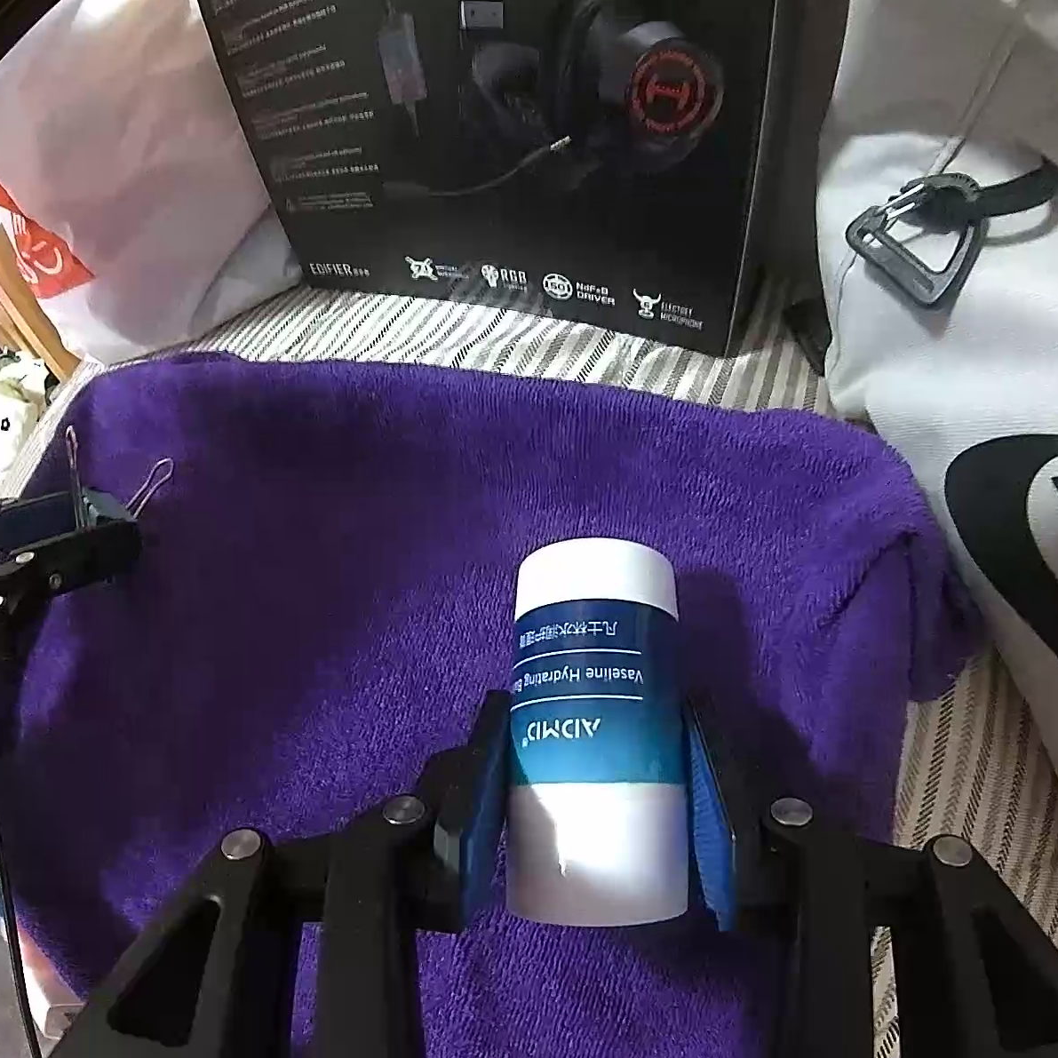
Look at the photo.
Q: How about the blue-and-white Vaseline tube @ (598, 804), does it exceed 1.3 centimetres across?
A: Yep
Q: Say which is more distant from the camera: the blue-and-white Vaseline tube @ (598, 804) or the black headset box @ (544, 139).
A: black headset box
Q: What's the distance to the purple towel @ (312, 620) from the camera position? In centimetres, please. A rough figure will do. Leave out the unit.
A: 14
